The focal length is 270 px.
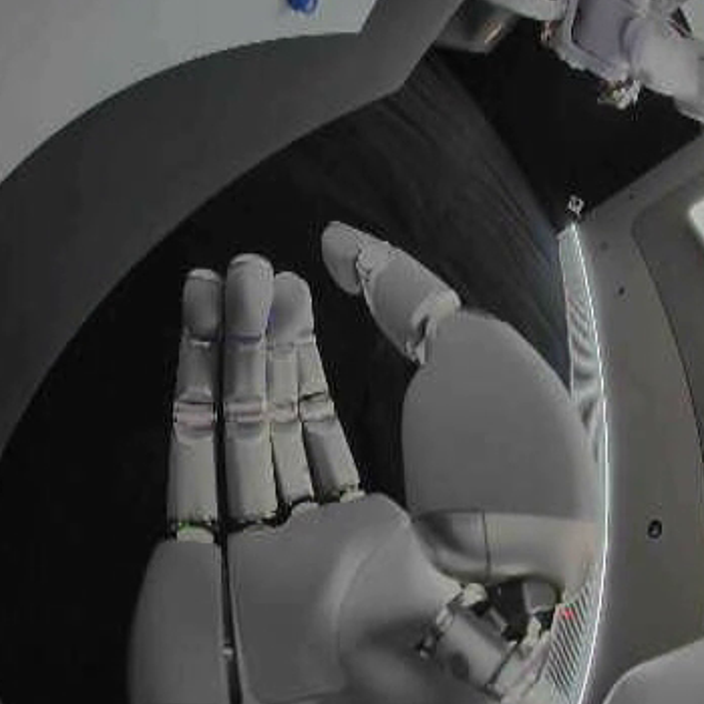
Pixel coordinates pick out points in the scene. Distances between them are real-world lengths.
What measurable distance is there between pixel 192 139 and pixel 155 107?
0.06m

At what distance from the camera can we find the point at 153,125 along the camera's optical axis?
140 mm

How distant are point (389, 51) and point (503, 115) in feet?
8.38

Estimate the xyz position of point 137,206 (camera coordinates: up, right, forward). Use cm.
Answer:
(10.0, -19.0, 18.0)

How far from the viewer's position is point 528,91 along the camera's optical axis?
174.7 centimetres

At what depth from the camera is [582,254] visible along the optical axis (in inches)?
84.11

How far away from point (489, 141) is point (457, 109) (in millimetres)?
437

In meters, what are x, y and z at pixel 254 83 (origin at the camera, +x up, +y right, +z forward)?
(0.209, -0.098, 0.204)

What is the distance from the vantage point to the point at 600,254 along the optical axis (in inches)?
76.03

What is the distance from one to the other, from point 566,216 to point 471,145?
1.70 m

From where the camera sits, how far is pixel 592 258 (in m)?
2.02

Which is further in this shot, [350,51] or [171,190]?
[350,51]

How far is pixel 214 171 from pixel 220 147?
0.03m

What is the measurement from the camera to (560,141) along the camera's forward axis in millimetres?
1899

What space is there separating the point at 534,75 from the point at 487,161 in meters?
1.07

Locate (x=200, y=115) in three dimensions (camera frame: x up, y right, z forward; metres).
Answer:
(0.161, -0.133, 0.177)

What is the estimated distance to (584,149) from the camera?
5.955 ft

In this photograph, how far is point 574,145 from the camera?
185.0cm

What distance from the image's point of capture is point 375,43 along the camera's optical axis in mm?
323
